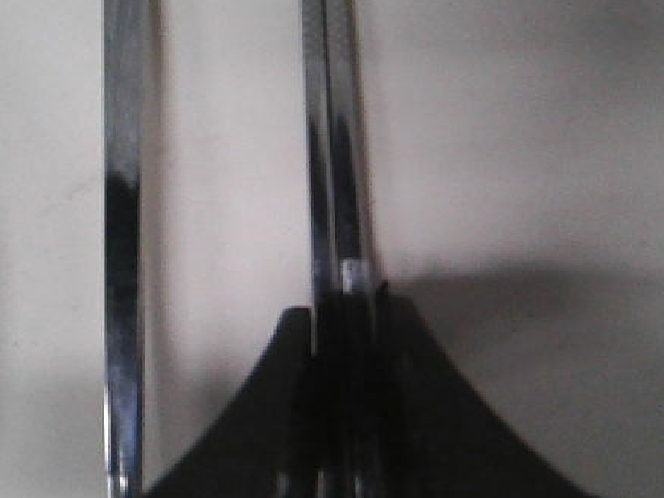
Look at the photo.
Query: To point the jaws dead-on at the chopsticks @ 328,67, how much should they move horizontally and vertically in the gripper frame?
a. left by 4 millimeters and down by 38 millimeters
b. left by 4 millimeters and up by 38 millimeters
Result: b. left by 4 millimeters and up by 38 millimeters
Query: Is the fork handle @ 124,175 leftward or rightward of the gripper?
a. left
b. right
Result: a. left
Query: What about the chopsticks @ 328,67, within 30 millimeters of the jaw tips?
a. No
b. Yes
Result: a. No
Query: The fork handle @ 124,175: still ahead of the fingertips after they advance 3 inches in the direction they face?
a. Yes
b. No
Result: b. No
